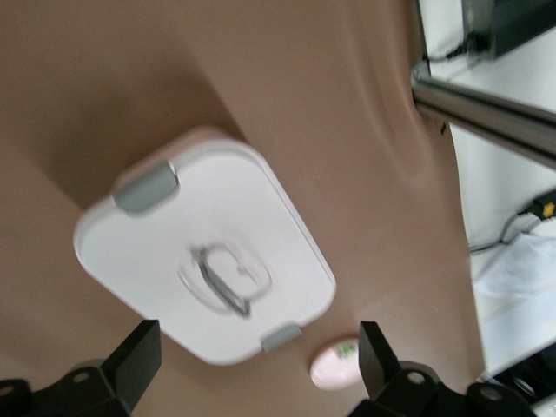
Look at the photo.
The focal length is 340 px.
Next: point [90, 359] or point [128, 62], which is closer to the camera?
Point [128, 62] is closest.

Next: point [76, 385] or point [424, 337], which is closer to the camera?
Point [76, 385] is closest.

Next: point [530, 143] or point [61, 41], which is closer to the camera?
Point [530, 143] is closest.

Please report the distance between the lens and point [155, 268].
About 39.1 centimeters from the camera.

